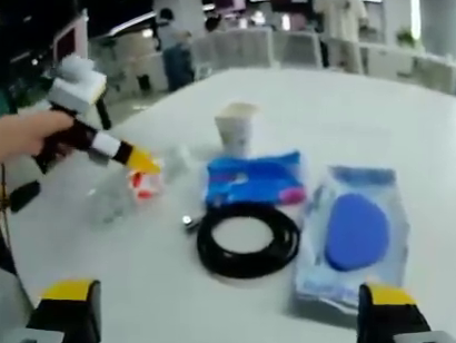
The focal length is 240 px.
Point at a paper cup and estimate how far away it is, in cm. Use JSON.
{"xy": [234, 121], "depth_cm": 34.6}
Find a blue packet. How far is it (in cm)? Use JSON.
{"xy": [269, 178], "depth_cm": 31.5}
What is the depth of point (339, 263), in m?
0.20
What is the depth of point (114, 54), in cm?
472.9
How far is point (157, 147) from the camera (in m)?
0.49
